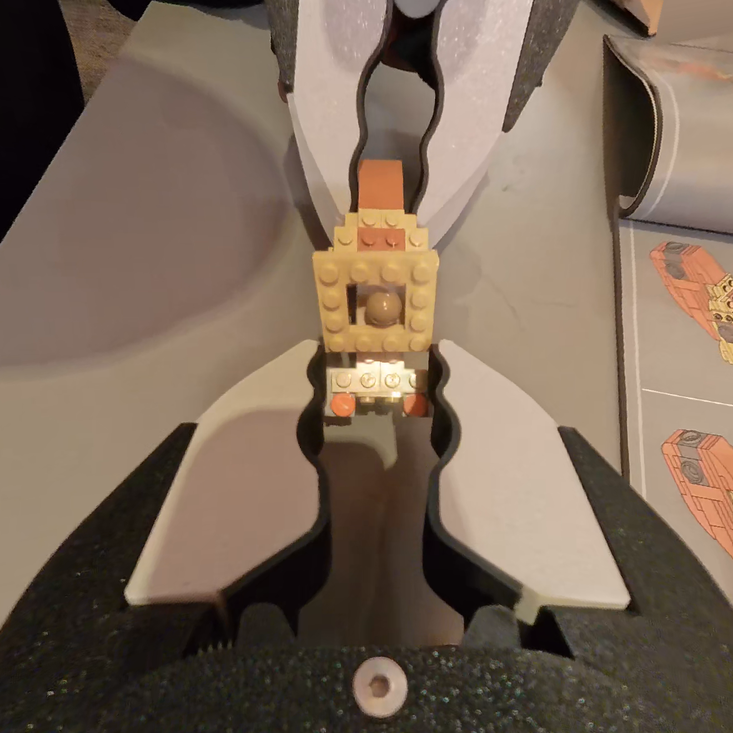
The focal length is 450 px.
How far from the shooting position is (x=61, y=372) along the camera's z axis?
18.2 centimetres

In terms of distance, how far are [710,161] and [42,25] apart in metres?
0.318

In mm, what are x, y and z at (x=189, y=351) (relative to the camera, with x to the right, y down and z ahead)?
(-72, -5, 187)

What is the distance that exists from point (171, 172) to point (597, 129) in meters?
0.224

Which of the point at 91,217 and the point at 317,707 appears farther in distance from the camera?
the point at 91,217

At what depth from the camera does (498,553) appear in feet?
0.221

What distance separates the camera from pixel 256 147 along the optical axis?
0.235 metres

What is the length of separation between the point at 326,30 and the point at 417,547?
169 mm

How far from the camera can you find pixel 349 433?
0.172m

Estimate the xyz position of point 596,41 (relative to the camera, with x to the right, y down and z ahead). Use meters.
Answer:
(0.140, -0.196, 0.274)

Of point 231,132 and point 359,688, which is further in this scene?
point 231,132

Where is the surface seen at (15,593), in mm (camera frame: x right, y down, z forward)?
(-116, 76, 149)

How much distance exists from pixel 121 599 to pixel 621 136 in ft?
0.960

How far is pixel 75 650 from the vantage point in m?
0.056

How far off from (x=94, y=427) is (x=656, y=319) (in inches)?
9.21

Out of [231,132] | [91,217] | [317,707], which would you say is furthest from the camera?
[231,132]

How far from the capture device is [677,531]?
15.5 centimetres

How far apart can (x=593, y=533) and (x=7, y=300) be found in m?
0.233

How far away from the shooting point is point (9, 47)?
214mm

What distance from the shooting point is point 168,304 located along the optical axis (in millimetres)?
196

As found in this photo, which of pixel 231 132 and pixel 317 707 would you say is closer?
pixel 317 707

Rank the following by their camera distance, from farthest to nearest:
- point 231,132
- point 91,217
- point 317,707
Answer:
1. point 231,132
2. point 91,217
3. point 317,707

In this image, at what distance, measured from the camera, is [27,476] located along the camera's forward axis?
0.541ft
